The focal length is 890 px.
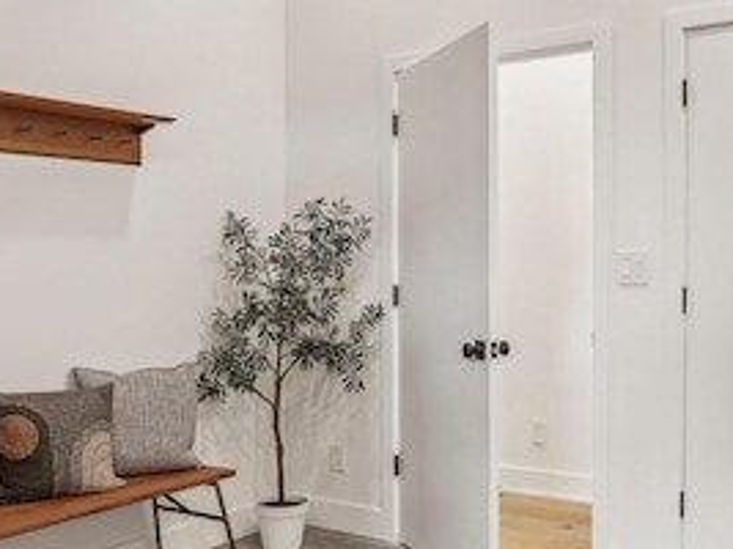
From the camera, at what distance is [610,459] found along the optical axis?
11.0 feet

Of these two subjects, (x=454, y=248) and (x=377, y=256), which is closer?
(x=454, y=248)

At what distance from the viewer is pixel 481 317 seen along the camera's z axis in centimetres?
322

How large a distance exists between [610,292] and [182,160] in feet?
6.25

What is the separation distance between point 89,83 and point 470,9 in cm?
158

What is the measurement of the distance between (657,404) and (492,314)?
28.7 inches

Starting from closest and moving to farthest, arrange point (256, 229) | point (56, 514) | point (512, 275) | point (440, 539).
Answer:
point (56, 514), point (440, 539), point (256, 229), point (512, 275)

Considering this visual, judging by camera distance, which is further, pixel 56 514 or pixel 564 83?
pixel 564 83

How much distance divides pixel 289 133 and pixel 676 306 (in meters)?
2.09

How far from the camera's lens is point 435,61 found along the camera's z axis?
3.62 m

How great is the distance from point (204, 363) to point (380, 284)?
2.75ft

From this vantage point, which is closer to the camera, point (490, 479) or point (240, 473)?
point (490, 479)

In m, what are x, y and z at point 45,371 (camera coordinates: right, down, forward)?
(-1.17, 0.36, 3.44)

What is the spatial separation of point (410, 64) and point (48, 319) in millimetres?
1817

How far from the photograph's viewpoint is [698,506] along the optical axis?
317 centimetres

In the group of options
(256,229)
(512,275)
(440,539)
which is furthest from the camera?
(512,275)

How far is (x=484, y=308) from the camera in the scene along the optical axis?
3198mm

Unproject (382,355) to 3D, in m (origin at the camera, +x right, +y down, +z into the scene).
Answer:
(0.09, 0.37, 4.04)

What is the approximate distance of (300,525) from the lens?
3992mm

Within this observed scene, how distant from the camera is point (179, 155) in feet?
12.9

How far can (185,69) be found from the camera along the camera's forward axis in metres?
3.98

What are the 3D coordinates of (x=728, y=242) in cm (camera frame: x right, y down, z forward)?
(130, -11, 309)

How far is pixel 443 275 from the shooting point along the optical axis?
139 inches
